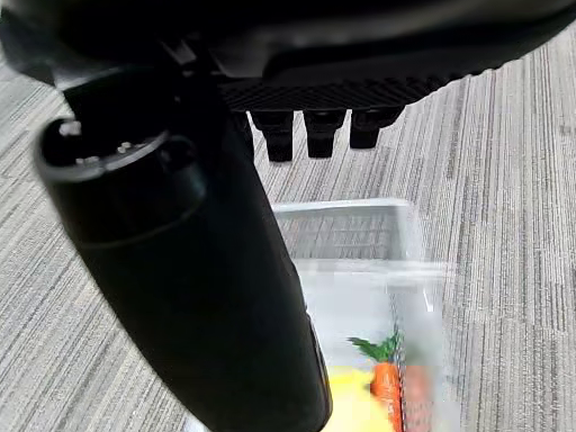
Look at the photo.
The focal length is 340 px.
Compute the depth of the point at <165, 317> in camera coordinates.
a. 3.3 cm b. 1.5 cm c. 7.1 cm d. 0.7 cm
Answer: c.
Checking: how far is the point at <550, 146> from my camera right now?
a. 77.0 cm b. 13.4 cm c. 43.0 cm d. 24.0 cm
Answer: a.
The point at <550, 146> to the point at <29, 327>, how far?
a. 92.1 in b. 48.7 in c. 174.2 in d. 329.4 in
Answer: b.
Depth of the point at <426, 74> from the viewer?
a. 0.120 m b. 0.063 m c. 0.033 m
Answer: b.
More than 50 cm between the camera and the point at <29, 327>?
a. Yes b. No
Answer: a.
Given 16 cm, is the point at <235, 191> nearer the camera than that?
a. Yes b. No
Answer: a.
